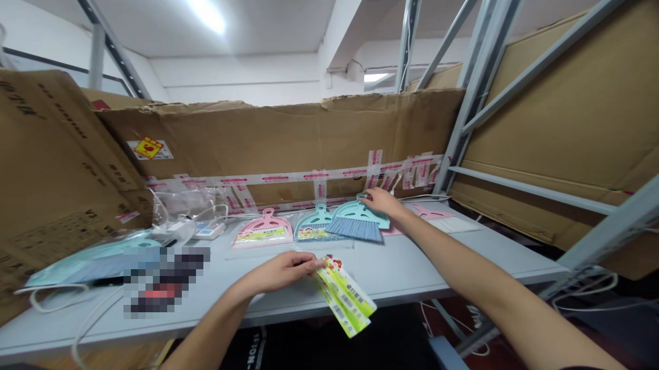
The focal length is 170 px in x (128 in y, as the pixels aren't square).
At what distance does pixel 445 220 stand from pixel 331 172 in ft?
1.351

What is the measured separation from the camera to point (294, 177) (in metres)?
0.541

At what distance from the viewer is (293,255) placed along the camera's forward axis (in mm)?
310

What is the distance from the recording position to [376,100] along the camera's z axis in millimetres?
464

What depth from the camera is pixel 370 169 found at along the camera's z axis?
1.919 ft

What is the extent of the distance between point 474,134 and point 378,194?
40.5 centimetres

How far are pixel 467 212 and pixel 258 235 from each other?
0.727 meters

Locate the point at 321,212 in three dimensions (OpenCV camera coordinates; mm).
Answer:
(-29, 130, 592)

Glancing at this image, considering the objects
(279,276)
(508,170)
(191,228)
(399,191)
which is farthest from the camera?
(399,191)

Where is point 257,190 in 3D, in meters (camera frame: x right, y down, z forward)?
(-0.250, 0.026, 0.562)

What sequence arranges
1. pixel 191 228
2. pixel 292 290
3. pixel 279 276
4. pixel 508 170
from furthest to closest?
1. pixel 508 170
2. pixel 191 228
3. pixel 292 290
4. pixel 279 276

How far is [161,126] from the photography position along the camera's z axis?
408mm

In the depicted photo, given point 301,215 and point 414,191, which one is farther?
point 414,191

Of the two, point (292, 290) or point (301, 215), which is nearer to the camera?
point (292, 290)

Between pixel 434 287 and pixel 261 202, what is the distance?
55.9 centimetres

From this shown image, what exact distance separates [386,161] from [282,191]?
15.20 inches

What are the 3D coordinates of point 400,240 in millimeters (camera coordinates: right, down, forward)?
(194, 200, 468)

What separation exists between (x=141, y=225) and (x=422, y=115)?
3.437 feet

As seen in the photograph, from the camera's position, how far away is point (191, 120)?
0.405 meters

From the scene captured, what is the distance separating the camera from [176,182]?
1.691ft

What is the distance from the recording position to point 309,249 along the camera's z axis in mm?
434

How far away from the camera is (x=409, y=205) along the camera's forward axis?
65.3cm
